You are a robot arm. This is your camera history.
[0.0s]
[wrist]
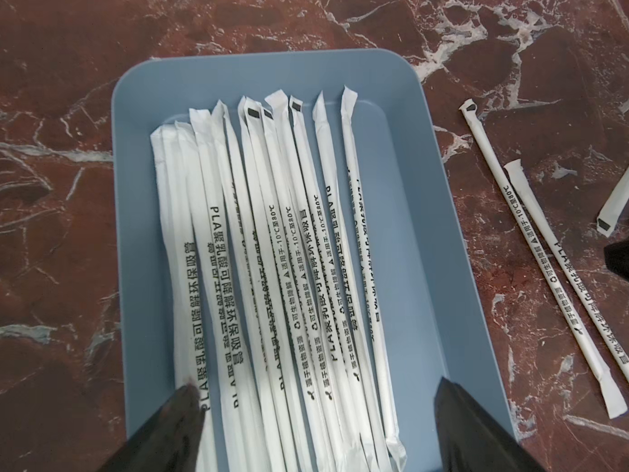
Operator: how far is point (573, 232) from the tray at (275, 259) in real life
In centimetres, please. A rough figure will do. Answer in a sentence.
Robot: The Euclidean distance from the tray at (275, 259) to point (573, 232) measures 23 centimeters.
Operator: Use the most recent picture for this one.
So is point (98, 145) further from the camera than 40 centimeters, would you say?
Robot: no
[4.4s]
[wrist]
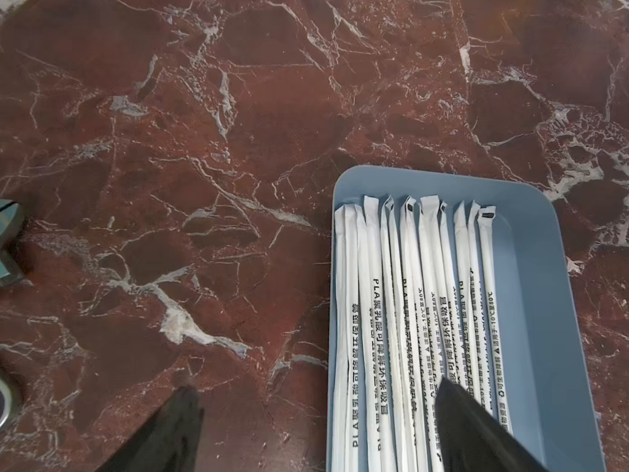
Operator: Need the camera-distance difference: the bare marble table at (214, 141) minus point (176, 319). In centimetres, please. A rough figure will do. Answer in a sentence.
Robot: Depth-wise, the bare marble table at (214, 141) exceeds point (176, 319) by 4 centimeters.
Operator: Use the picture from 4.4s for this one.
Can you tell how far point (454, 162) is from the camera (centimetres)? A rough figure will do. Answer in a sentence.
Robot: The z-distance from the camera to point (454, 162) is 29 centimeters.
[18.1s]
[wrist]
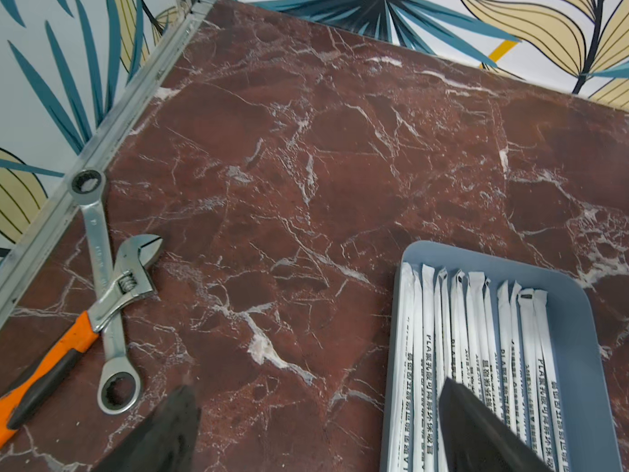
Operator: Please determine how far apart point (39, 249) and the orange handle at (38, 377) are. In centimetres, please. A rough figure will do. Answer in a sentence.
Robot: Going straight from point (39, 249) to the orange handle at (38, 377) covers 12 centimeters.
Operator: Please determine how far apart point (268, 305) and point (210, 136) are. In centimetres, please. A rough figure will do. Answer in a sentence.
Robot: Between point (268, 305) and point (210, 136), the distance is 21 centimeters.
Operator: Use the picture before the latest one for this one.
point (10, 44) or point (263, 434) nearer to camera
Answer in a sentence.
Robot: Of point (10, 44) and point (263, 434), the one in front from the camera's view is point (263, 434).
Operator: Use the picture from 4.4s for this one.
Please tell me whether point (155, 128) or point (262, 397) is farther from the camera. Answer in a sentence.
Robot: Measured from the camera, the farther of point (155, 128) and point (262, 397) is point (155, 128).
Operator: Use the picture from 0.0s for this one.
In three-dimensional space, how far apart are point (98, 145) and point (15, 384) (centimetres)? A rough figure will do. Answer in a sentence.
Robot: The segment joining point (98, 145) and point (15, 384) has a length of 13 centimeters.
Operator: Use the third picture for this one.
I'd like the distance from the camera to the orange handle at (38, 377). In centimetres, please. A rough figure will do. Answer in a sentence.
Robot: The z-distance from the camera to the orange handle at (38, 377) is 25 centimeters.
